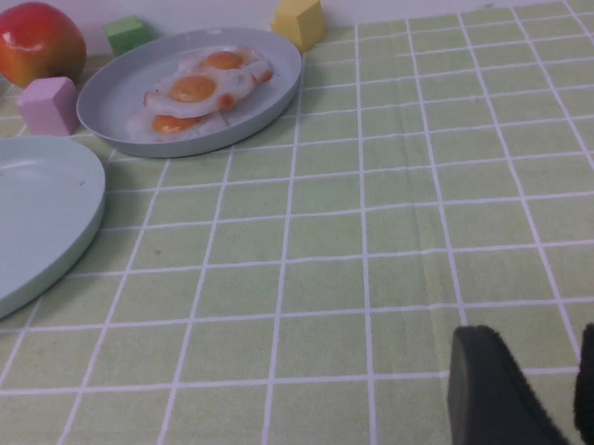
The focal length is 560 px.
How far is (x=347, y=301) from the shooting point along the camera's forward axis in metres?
0.298

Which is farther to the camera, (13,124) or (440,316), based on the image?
(13,124)

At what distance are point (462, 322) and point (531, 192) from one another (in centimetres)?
10.9

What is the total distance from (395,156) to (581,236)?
5.14 inches

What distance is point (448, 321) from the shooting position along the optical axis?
27.9 cm

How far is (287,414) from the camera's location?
0.255 meters

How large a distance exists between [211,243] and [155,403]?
109 mm

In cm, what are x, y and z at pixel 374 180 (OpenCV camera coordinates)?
(5.1, -2.8, 37.0)

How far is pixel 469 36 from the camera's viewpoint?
19.57 inches

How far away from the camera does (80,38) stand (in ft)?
1.715

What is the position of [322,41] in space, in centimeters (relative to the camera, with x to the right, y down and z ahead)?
(2.4, -17.2, 53.4)

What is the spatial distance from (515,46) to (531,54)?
0.79 inches

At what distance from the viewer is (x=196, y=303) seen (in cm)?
31.4

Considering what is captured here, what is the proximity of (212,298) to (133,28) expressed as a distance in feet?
1.092

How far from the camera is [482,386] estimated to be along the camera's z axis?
0.089 metres

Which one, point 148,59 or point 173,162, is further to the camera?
point 148,59

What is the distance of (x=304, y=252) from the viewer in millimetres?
331

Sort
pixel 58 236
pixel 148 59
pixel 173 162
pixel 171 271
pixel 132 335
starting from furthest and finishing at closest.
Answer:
pixel 148 59
pixel 173 162
pixel 58 236
pixel 171 271
pixel 132 335

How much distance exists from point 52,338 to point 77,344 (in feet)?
0.055

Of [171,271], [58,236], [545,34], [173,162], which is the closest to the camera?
[171,271]

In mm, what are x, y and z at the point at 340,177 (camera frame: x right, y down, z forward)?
(29, -30, 377)

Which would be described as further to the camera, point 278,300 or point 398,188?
point 398,188

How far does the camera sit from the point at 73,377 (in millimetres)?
289
